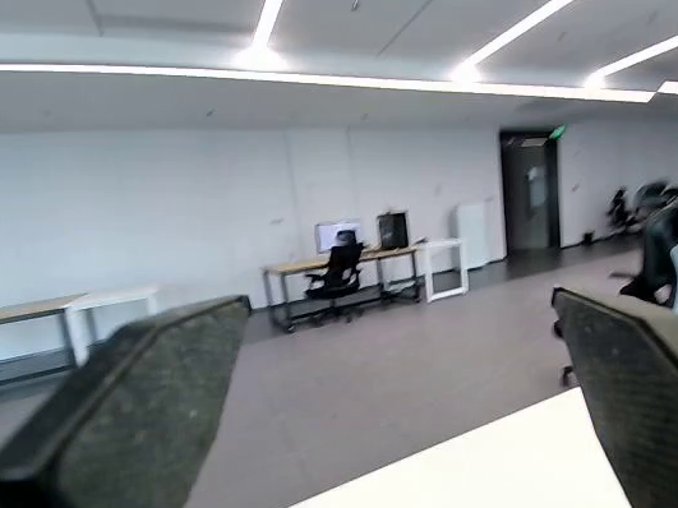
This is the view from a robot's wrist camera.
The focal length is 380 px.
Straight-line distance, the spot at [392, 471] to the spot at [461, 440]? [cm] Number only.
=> 10.8
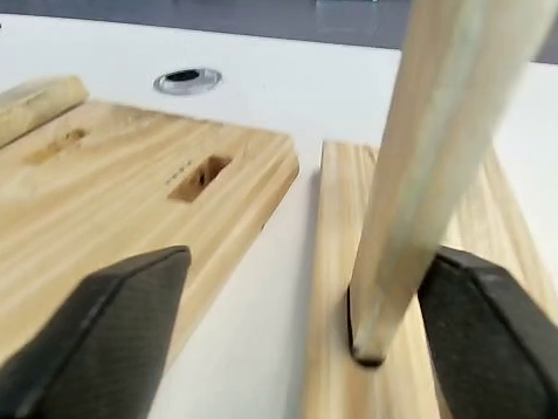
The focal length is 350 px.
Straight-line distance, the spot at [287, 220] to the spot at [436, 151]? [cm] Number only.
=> 11.6
